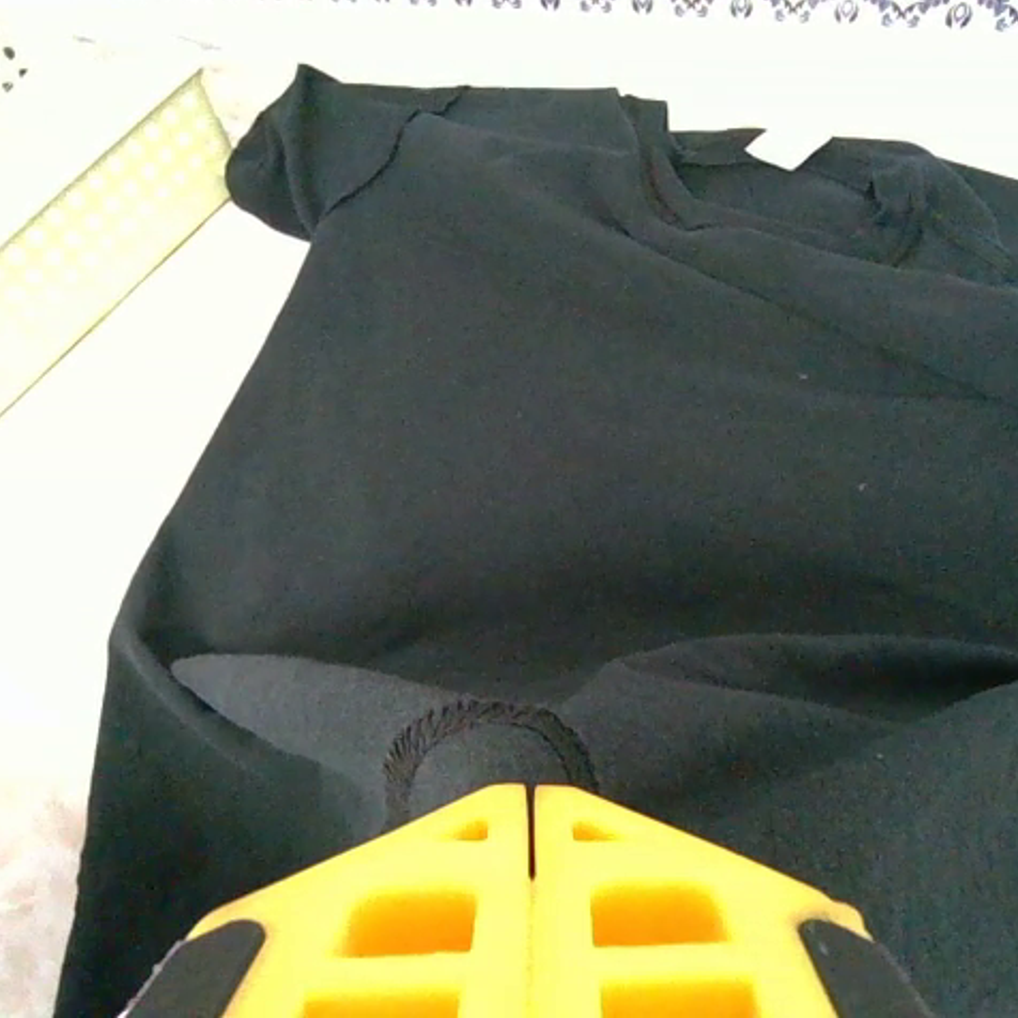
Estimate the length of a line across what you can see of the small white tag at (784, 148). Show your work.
Real size ~ 3.7 cm
Edges: (749, 145), (815, 151)
Size in the image = sqrt((815 - 749)**2 + (151 - 145)**2) = 66 px
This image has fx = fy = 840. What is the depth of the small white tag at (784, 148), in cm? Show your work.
Depth = focal length * real size / size in the image = 840 * 3.7 / 66 = 47.1 cm
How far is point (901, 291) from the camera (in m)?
0.386
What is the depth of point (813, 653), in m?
0.313
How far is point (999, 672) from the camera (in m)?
0.313
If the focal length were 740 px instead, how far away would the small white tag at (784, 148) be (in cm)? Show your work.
Depth = focal length * real size / size in the image = 740 * 3.7 / 66 = 41.5 cm
